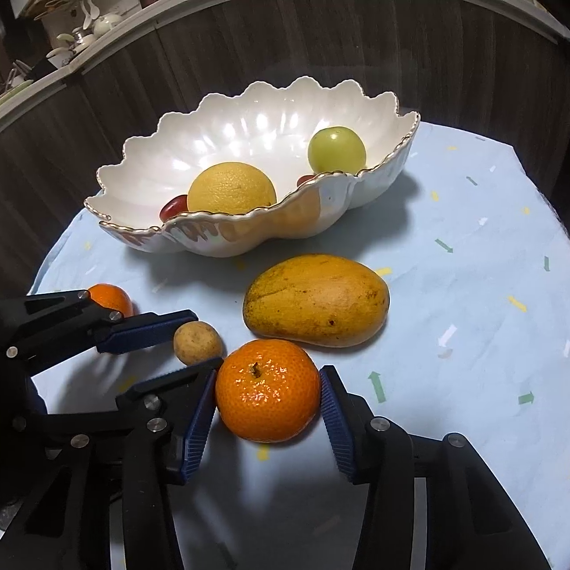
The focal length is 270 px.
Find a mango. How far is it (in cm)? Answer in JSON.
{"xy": [320, 299], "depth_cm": 11.9}
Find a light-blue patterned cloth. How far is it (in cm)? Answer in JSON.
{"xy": [488, 349], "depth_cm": 11.0}
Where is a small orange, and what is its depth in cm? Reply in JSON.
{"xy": [266, 388], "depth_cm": 9.8}
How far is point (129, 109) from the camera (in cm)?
59.5
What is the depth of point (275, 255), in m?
0.180
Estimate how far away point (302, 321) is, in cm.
12.2
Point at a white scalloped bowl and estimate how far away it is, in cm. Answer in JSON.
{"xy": [264, 127], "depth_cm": 27.4}
